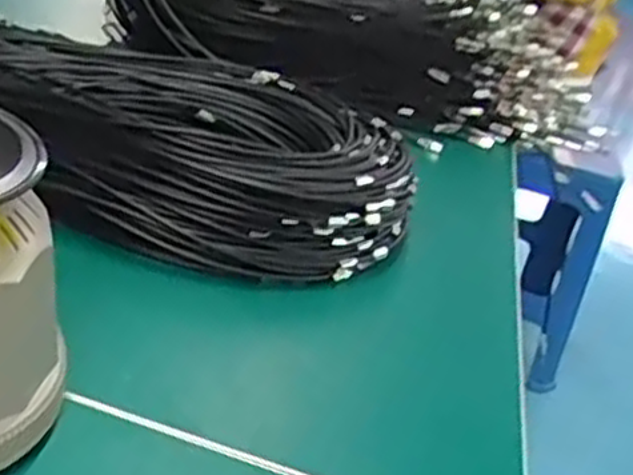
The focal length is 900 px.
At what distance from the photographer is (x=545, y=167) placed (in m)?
1.61

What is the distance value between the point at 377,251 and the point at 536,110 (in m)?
0.42

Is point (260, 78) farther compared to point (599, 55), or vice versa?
point (599, 55)

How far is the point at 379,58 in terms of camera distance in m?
0.95

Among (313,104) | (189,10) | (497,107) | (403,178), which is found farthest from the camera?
(497,107)

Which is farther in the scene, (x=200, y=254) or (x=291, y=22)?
(x=291, y=22)

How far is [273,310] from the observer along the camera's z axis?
647 mm

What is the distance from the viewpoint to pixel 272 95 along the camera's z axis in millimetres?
804

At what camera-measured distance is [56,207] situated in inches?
23.90

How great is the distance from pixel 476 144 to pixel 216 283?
45.0 cm

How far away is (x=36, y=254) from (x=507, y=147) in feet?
2.29

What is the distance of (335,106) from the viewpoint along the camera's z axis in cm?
78.8

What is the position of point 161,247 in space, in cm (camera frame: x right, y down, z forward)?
(-10.6, 0.7, 60.9)

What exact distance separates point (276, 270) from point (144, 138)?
0.426ft

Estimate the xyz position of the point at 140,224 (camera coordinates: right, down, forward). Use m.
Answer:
(-0.120, -0.009, 0.607)

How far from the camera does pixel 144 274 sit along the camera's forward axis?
2.034 ft

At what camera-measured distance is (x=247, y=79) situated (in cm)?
82.6

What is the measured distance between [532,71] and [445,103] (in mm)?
116

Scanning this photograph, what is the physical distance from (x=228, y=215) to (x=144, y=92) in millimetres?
198

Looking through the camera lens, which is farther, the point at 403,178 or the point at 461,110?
the point at 461,110

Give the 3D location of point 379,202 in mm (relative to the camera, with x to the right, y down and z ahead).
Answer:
(46, -26, 668)

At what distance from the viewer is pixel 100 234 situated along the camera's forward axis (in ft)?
2.00

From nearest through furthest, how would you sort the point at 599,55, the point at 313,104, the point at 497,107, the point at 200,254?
the point at 200,254 → the point at 313,104 → the point at 497,107 → the point at 599,55
